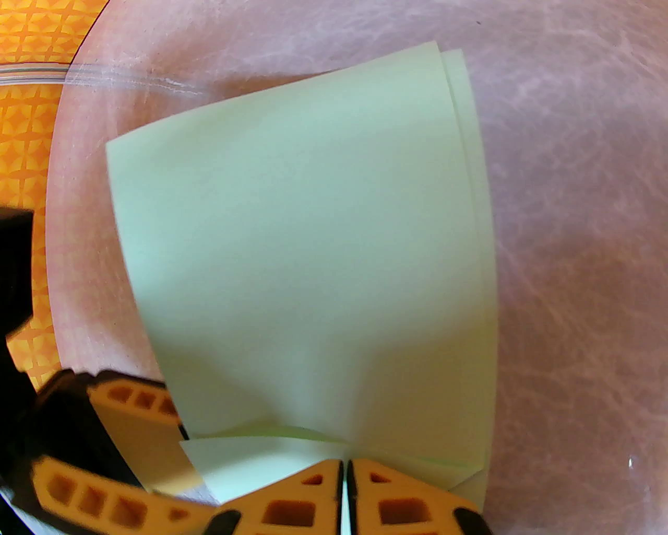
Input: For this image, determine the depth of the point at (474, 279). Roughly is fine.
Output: 70 millimeters.
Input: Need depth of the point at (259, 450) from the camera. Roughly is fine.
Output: 98 millimeters.
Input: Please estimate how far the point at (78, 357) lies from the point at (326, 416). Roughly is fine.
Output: 391 millimeters.
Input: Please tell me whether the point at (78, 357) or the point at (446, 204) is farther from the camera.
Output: The point at (78, 357).
